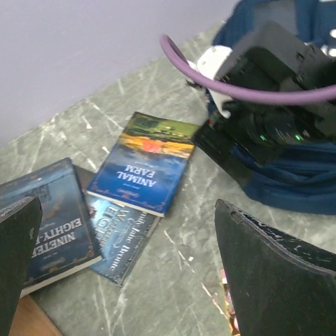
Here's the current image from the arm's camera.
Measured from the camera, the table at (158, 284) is forty-five centimetres away.
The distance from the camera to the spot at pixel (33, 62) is fifty-eight centimetres.
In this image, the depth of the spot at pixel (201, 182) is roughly fifty-four centimetres.
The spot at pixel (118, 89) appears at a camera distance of seventy centimetres.
